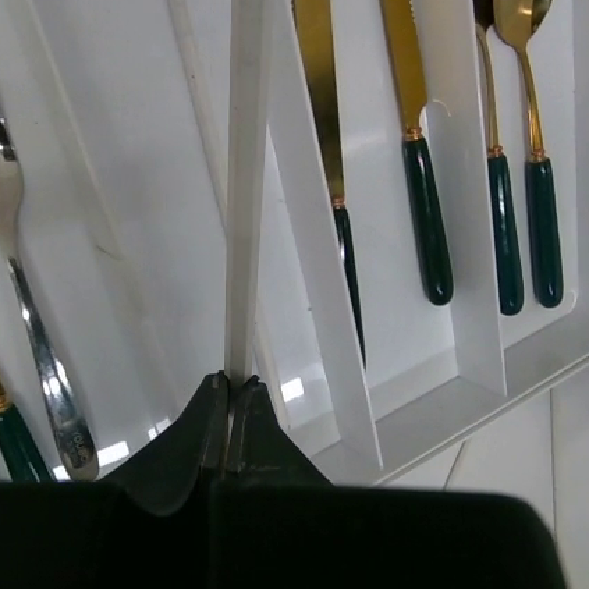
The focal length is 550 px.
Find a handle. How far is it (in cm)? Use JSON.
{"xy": [432, 251], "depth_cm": 25.9}
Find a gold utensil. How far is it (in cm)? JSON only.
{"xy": [520, 10], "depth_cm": 24.1}
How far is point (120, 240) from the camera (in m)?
0.20
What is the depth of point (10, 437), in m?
0.20
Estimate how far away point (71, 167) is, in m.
0.19
